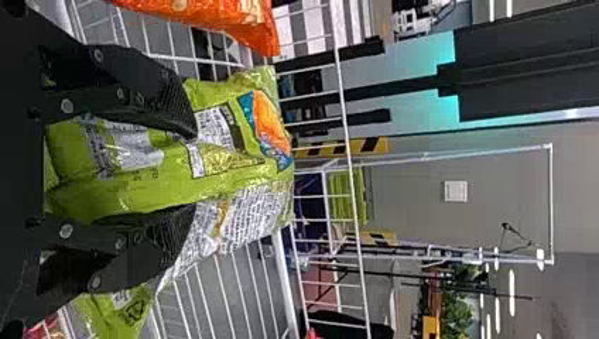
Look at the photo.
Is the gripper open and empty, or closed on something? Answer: Closed on something
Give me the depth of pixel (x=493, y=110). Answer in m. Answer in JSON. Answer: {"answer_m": 1.09}
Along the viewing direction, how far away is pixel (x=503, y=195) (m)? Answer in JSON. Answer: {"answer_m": 1.71}
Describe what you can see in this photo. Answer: A black two-fingered gripper is holding a shiny green package with printed text, next to a white wire rack. An orange package sits near the top edge of the view. The image is turned sideways, and the background shows an indoor space with a gray wall, a white metal frame, black and yellow stripes and some green plants.
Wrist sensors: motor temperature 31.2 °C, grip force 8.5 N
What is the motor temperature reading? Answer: The motor temperature is 31.2 °C.
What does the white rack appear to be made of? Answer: Metal wire
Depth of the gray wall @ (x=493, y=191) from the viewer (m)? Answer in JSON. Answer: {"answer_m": 1.73}
